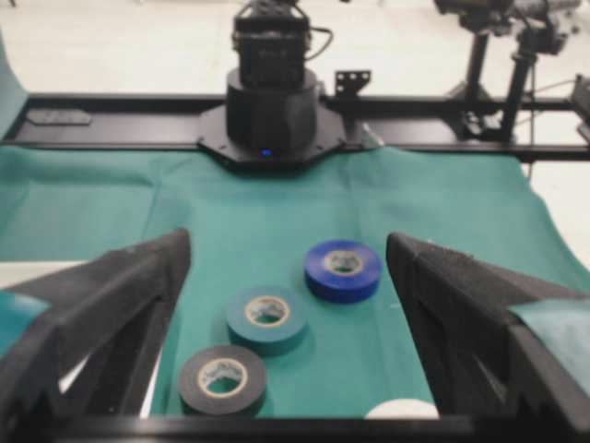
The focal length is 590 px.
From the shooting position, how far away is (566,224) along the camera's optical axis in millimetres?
703

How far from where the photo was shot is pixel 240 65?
77.4 cm

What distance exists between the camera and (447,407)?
0.434 feet

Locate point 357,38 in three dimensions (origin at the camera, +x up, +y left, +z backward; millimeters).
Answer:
(1048, -421, -3433)

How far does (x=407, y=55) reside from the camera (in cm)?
319.5

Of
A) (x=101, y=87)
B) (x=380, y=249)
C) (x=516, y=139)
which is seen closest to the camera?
(x=380, y=249)

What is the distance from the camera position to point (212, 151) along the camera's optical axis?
0.77m

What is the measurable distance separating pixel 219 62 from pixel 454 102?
8.005 feet

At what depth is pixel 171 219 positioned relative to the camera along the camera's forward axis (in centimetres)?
66.5

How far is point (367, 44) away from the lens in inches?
131.40

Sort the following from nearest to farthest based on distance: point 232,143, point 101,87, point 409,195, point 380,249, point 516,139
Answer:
point 380,249
point 409,195
point 232,143
point 516,139
point 101,87

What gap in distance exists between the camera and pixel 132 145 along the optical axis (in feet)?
2.63

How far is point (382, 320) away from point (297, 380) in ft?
0.34

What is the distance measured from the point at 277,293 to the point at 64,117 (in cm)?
53.9

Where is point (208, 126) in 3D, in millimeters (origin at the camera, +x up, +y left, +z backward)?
(126, 107, -821)

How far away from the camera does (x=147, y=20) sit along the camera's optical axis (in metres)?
3.80

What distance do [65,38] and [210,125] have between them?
3.09 m

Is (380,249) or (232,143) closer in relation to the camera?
(380,249)

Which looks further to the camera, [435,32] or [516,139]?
[435,32]

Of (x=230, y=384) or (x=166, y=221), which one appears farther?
(x=166, y=221)

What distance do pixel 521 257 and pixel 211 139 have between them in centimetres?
41.5

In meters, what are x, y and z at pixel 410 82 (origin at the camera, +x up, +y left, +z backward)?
(0.663, -0.617, -2.886)

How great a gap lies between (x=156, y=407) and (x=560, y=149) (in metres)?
0.65
